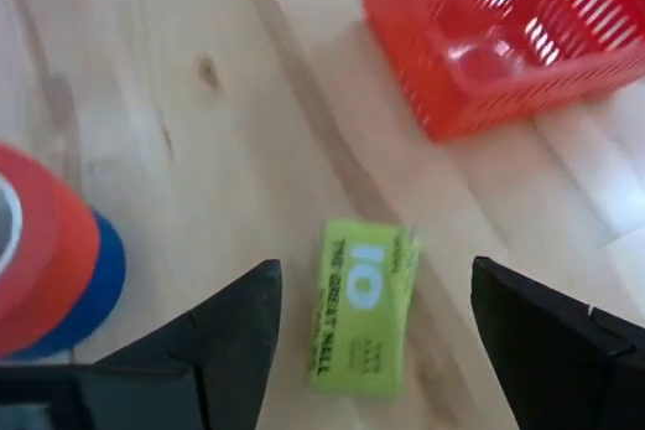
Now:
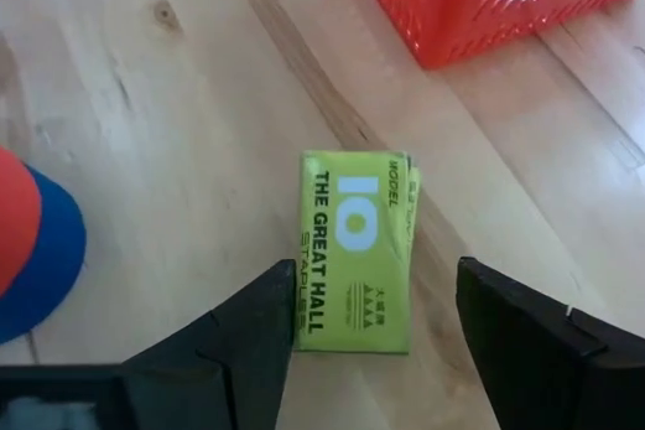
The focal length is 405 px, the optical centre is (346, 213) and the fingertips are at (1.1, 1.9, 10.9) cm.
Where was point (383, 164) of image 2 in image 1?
[389, 237]
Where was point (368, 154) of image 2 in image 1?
[377, 226]
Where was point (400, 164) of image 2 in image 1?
[403, 238]
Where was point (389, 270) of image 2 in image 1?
[387, 327]
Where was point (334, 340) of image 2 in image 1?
[337, 382]
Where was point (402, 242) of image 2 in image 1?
[400, 303]
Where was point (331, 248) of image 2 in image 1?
[341, 304]
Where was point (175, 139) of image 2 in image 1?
[209, 186]
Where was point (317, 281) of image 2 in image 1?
[327, 332]
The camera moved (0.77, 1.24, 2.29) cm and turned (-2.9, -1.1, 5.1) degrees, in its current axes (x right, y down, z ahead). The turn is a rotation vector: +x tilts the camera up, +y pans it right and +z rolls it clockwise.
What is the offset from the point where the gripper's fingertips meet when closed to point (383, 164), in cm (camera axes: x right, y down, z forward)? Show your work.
Same point in image 1: (389, 237)
Lens distortion: small
Corrected for the turn = (389, 237) rotated by (2.9, 1.1, -5.1) degrees = (398, 212)
Parallax in y = 212 - 164 = 48 px
Pixels from centre = 212 - 213 = -1 px
Depth = (focal length * move down - pixels from centre * move ahead) / parallax = (405 * 1.24 - (-1) * 2.29) / 48 = (502.2 - (-2.29)) / 48 = 504.49 / 48 = 10.5 cm
Right of the camera = (x - centre x) * depth / focal length = (383 - 346) * 10.5 / 405 = 1.0 cm
Down from the camera = (y - centre y) * depth / focal length = (164 - 213) * 10.5 / 405 = -1.3 cm
Offset = (right, down, depth) - fingertips = (1.0, -1.3, 10.5) - (1.1, 1.9, 10.9) = (-0.1, -3.2, -0.4) cm
Between the fingers? no
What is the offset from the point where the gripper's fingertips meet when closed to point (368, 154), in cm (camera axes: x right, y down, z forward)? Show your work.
Same point in image 1: (377, 226)
Lens distortion: small
Corrected for the turn = (377, 226) rotated by (2.9, 1.1, -5.1) degrees = (385, 202)
Parallax in y = 202 - 154 = 48 px
Pixels from centre = 202 - 213 = -11 px
Depth = (focal length * move down - pixels from centre * move ahead) / parallax = (405 * 1.24 - (-11) * 2.29) / 48 = (502.2 - (-25.19)) / 48 = 527.39 / 48 = 11.0 cm
Right of the camera = (x - centre x) * depth / focal length = (368 - 346) * 11.0 / 405 = 0.6 cm
Down from the camera = (y - centre y) * depth / focal length = (154 - 213) * 11.0 / 405 = -1.6 cm
Offset = (right, down, depth) - fingertips = (0.6, -1.6, 11.0) - (1.1, 1.9, 10.9) = (-0.5, -3.5, 0.1) cm
Between the fingers? no
